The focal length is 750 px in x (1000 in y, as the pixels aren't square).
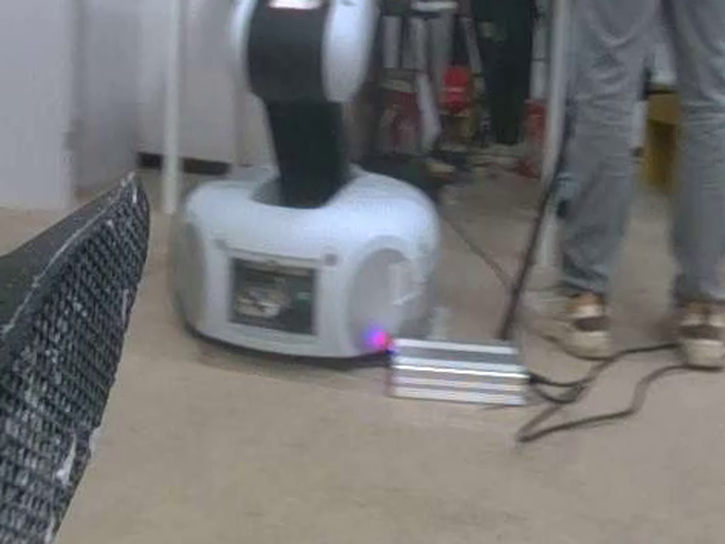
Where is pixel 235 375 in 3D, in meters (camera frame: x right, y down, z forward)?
(-0.228, 0.138, 1.395)

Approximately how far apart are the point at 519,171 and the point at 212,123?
139.9 centimetres

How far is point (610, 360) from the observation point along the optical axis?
1.552m

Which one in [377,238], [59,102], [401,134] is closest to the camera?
[377,238]

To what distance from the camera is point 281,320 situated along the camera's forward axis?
1428 mm

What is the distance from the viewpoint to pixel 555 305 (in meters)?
1.637

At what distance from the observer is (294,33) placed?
135.1 cm

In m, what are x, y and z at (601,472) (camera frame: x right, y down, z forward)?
(0.372, 0.232, 1.174)

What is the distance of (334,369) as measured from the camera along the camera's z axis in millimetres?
1451

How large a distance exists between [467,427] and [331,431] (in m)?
0.232

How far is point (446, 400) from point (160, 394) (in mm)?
498

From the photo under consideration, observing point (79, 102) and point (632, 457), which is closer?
point (632, 457)

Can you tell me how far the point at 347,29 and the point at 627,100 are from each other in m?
0.589

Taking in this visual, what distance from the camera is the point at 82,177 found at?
2435 mm

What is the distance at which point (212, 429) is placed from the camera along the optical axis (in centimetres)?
122.6

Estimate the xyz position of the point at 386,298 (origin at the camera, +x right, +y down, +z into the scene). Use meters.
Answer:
(0.047, 0.036, 1.456)

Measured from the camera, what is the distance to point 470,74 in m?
3.844

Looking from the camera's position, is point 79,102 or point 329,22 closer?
point 329,22

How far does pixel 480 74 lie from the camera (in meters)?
3.923

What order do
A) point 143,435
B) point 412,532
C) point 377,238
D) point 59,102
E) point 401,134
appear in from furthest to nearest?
point 401,134
point 59,102
point 377,238
point 143,435
point 412,532

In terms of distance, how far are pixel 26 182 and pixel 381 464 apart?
158.7 centimetres

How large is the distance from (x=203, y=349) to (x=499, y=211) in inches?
57.02

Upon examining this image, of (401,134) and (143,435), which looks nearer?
(143,435)
